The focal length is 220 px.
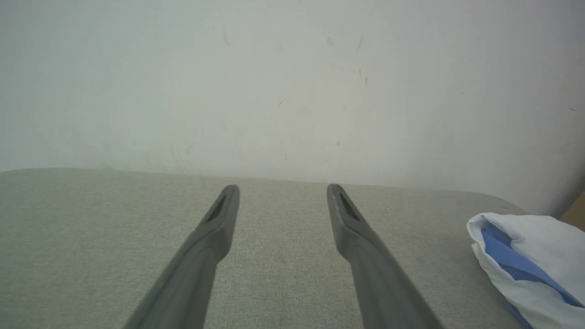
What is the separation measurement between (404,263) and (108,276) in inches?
12.30

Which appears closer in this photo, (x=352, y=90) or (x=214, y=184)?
(x=214, y=184)

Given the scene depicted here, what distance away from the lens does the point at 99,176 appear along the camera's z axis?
1.237ft

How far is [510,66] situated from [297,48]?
1.741 ft

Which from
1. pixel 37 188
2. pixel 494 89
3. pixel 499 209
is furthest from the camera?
pixel 494 89

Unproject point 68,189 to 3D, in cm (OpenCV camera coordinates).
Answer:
(-33.5, 4.7, 32.8)

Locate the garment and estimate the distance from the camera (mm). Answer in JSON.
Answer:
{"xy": [530, 256], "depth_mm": 210}

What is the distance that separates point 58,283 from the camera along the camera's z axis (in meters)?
0.19

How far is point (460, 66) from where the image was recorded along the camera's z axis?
1.661 feet

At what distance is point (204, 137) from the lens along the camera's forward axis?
0.50 m

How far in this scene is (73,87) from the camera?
41.6 cm

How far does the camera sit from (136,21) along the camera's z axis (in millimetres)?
382

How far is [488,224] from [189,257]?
0.31m

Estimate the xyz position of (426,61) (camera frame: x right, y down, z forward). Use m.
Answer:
(0.302, -0.214, 0.491)

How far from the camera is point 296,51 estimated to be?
1.456 ft

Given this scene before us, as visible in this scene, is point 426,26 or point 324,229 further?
point 426,26

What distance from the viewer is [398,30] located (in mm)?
454

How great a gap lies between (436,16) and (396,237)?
457 mm
